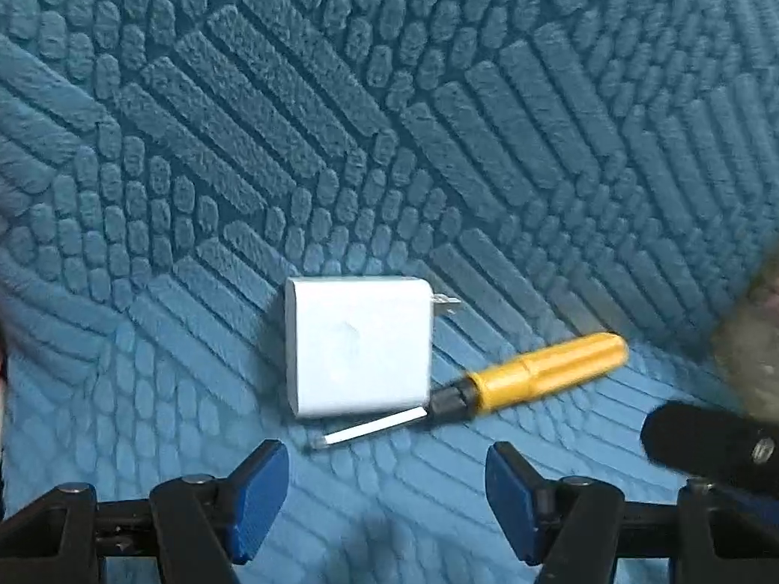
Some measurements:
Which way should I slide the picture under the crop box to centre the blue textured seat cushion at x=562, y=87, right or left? left
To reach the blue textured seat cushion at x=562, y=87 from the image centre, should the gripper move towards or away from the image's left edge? away from
